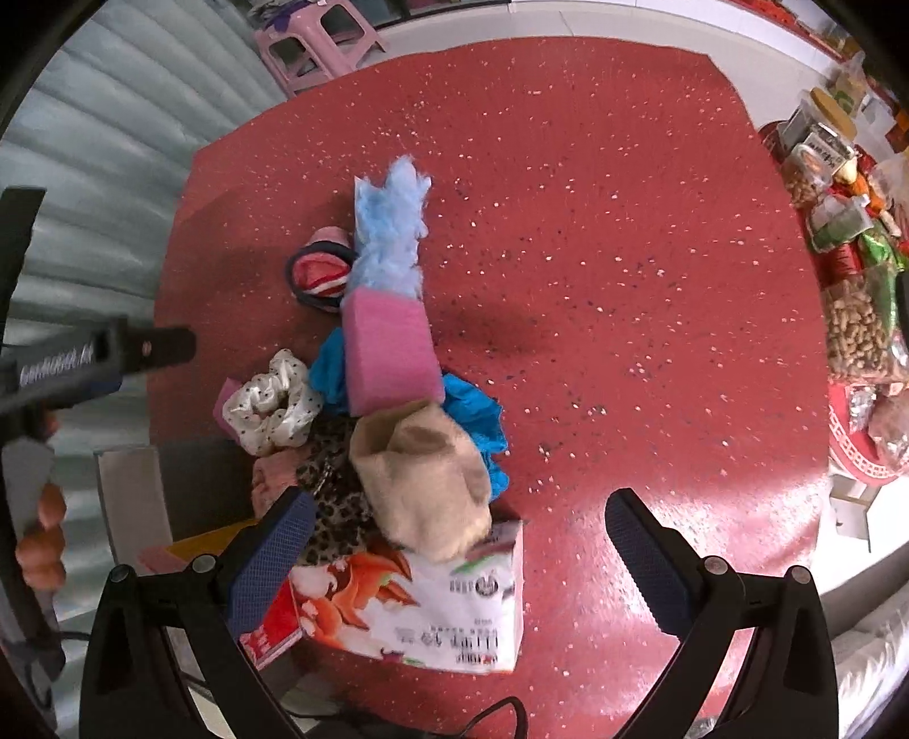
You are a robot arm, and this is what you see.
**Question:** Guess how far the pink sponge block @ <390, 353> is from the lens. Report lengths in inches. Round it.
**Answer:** Around 7in.

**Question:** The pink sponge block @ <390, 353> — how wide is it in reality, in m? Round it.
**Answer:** Approximately 0.05m.

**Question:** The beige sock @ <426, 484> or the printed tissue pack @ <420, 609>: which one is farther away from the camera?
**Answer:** The printed tissue pack lies farther out.

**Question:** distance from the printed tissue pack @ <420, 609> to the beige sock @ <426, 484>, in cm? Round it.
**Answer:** Around 9cm, point to point.

